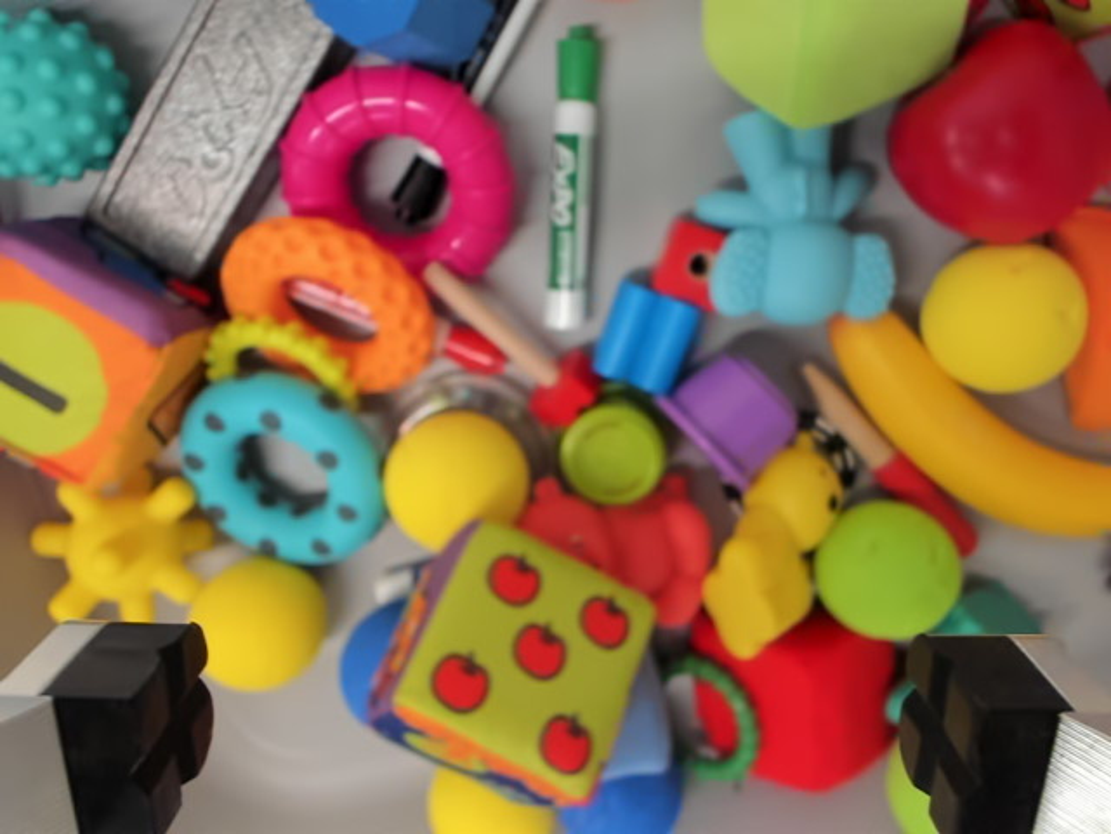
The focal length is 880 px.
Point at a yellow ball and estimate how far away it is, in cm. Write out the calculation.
Location: (1004, 311)
Endpoints: (1005, 247), (1005, 391)
Span in the image = 391 - 247 = 144 px
Physical span ~ 5.7 cm
Depth = focal length * physical span / span in the image = 880 * 5.7 / 144 = 34.8 cm
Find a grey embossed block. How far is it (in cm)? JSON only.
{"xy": [191, 174], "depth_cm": 36.4}
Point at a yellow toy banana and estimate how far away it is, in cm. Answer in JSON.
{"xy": [1019, 482], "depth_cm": 37.6}
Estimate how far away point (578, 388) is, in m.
0.375
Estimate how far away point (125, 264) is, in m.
0.360
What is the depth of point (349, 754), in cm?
46.1
